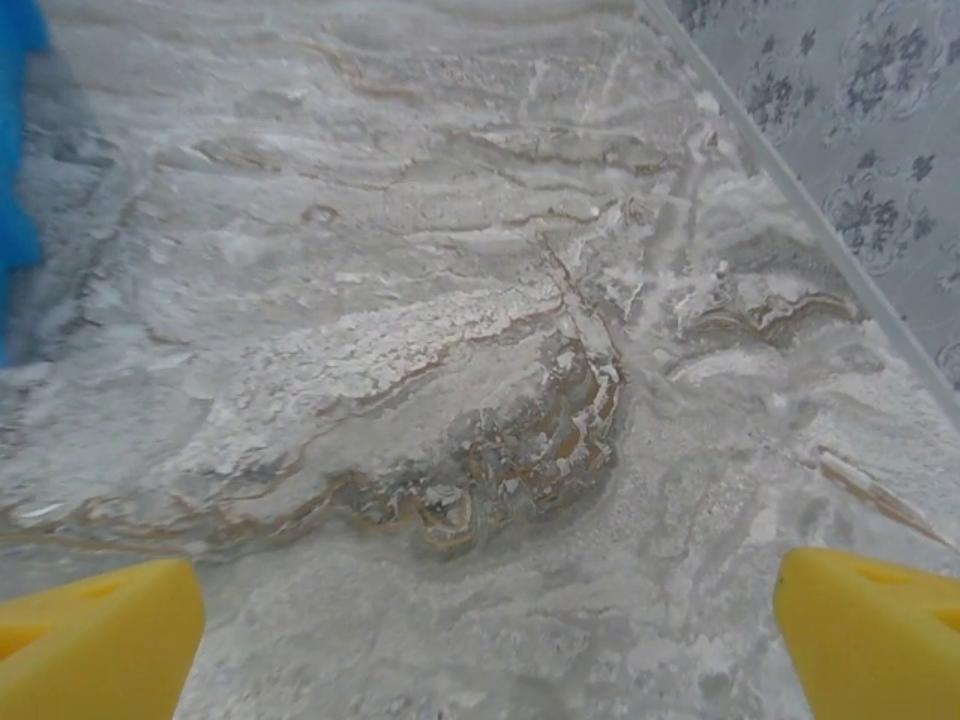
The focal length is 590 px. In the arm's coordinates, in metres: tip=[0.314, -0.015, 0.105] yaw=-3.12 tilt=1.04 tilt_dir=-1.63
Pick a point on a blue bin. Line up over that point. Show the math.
Blue bin: pixel (24, 36)
Where the gripper would land: (449, 658)
Error right in the image ≈ -0.203 m
Error up in the image ≈ 0.256 m
Image right, in the arm's axes = (cos(yaw), sin(yaw)) = (cos(-3.12), sin(-3.12)) = (-1.000, -0.022)
Image up, in the arm's axes = (-sin(yaw), cos(yaw)) = (0.022, -1.000)
Move = error right × image right + error up × image up = -0.203 × (-1.000, -0.022) + 0.256 × (0.022, -1.000) = (0.209, -0.252) m
New position = tip + move = (0.314, -0.015) + (0.209, -0.252) = (0.523, -0.267) m
Length of the move = √(0.209² + (-0.252)²) = 0.327 m
Lined up to begin with (within 0.02 m)? 0.327 ≥ 0.02, so no
